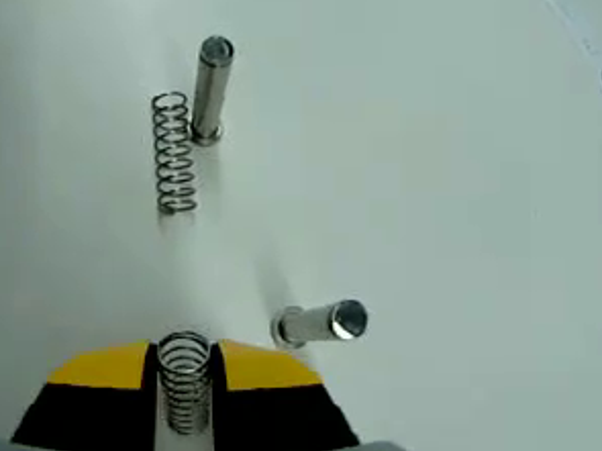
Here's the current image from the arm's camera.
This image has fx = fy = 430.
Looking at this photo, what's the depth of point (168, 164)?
approximately 17.3cm

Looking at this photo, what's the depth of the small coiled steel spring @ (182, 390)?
approximately 12.6cm

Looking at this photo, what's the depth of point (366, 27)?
approximately 22.9cm

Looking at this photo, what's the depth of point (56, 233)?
approximately 15.2cm

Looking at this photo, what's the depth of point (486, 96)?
approximately 24.2cm

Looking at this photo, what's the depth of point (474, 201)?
approximately 21.6cm

